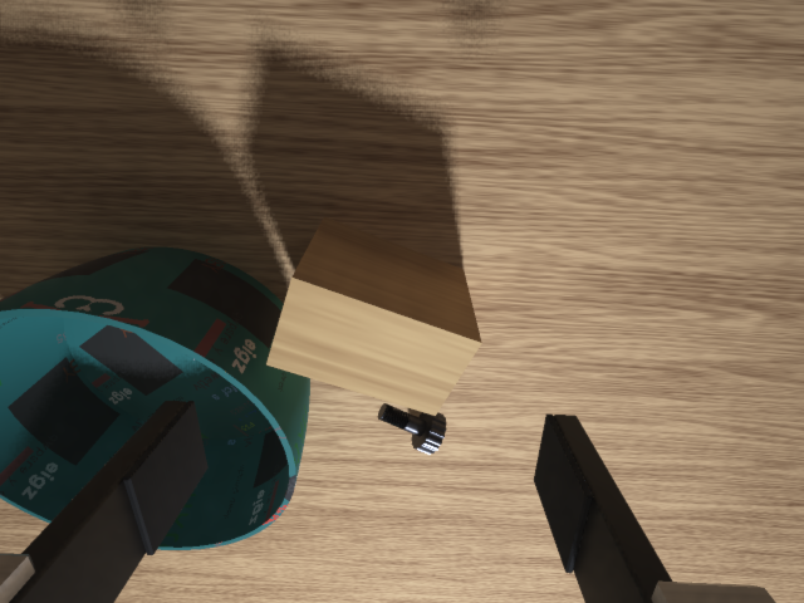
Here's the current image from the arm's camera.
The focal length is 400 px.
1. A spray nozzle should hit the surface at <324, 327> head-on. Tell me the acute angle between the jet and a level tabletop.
90°.
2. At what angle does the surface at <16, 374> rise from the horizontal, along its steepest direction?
83°.
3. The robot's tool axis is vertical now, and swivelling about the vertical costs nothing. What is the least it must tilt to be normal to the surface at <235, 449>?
79°.
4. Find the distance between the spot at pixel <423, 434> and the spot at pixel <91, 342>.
184 mm.
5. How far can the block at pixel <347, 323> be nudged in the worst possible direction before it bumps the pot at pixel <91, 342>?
6 mm.
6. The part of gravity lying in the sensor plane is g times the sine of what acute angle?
32°.
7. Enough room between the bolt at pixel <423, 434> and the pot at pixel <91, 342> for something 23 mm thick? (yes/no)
Yes.
